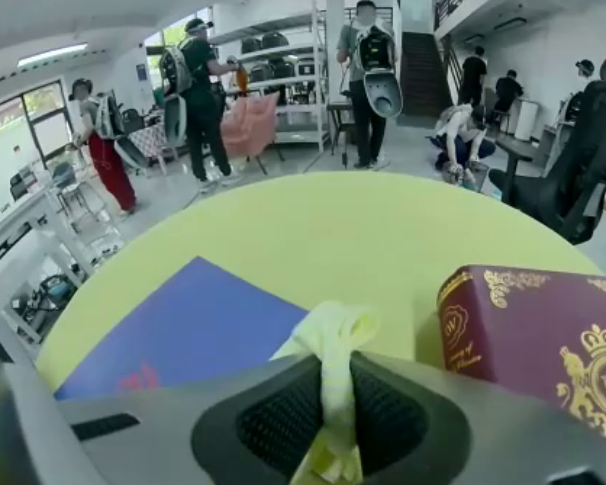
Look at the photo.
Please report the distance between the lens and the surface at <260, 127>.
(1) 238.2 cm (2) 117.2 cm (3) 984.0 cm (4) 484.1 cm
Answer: (1) 238.2 cm
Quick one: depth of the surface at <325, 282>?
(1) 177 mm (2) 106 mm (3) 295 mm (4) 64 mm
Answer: (1) 177 mm
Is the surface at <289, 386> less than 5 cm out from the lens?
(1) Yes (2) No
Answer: (2) No
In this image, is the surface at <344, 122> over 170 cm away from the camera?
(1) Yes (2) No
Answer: (1) Yes
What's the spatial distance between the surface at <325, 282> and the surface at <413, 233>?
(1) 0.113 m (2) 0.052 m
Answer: (1) 0.113 m
